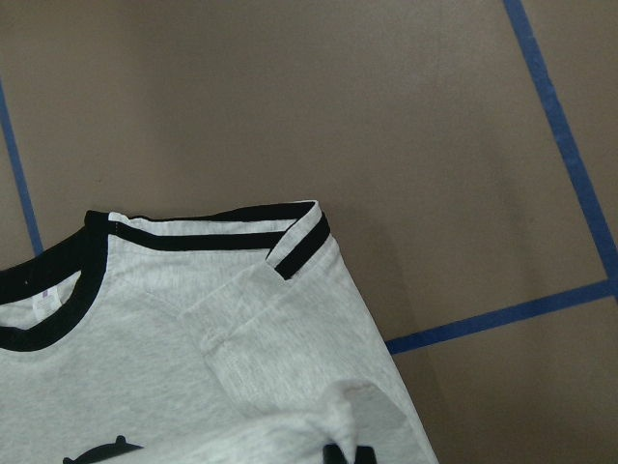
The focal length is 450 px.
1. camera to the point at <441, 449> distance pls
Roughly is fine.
11 in.
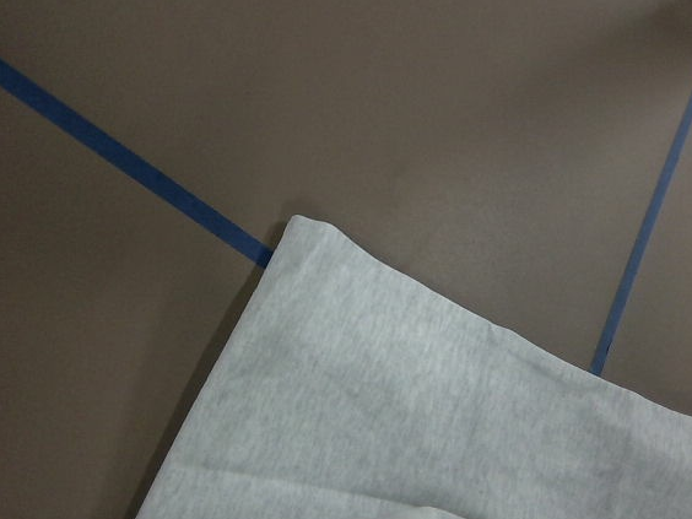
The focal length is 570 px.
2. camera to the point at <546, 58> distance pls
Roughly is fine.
15 in.
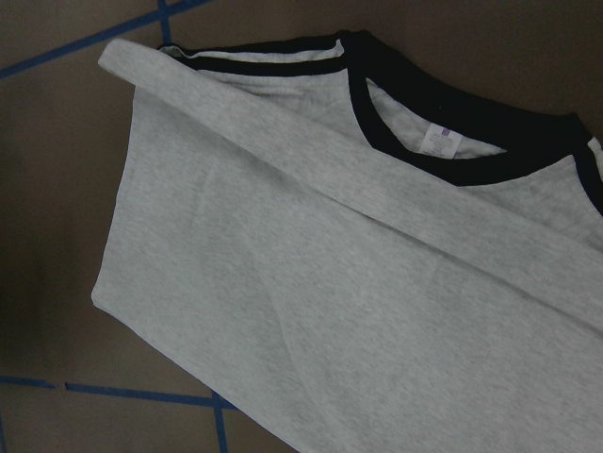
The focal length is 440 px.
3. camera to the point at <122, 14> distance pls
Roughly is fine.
17 in.
